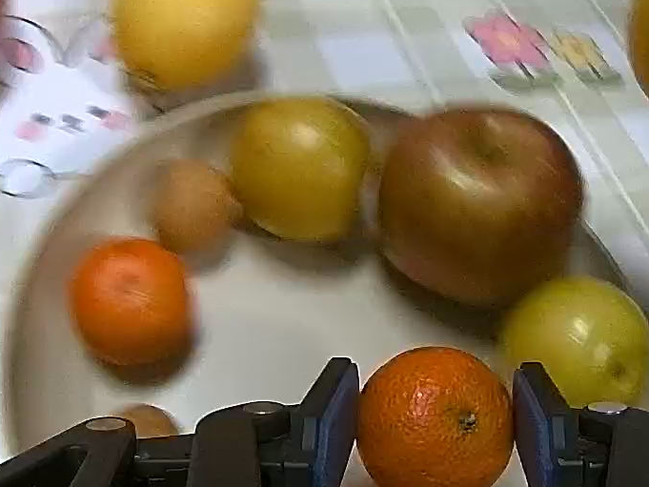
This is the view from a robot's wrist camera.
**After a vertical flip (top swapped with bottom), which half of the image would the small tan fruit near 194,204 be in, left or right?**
left

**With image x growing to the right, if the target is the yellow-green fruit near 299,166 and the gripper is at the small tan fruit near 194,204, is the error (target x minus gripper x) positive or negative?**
positive

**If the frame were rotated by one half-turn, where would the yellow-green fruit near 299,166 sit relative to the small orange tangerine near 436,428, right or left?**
right

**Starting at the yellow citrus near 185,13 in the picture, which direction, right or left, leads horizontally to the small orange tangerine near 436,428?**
right

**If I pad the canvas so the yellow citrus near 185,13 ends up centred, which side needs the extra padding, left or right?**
left

